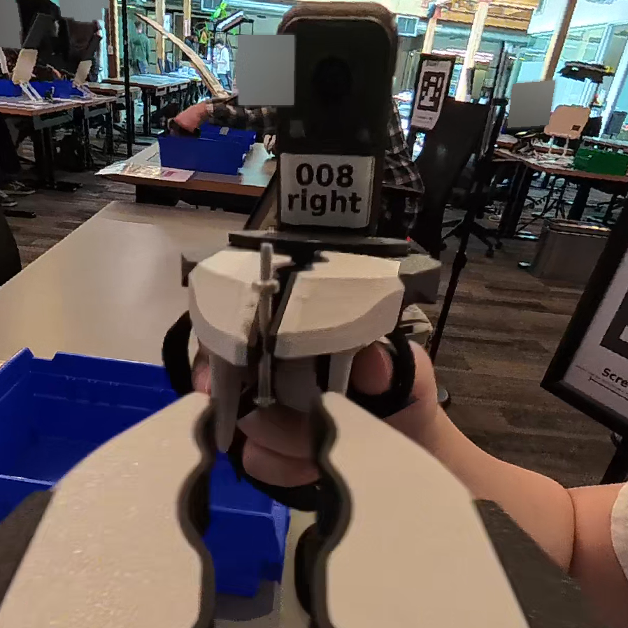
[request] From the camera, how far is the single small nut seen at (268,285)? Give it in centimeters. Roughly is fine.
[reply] approximately 14 centimeters
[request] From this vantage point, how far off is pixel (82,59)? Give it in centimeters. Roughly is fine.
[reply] approximately 532 centimeters
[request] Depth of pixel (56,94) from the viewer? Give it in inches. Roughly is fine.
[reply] approximately 195 inches
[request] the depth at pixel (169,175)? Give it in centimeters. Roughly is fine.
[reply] approximately 194 centimeters
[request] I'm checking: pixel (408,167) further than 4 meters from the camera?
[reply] no
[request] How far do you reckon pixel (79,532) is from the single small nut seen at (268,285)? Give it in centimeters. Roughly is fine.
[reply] approximately 7 centimeters
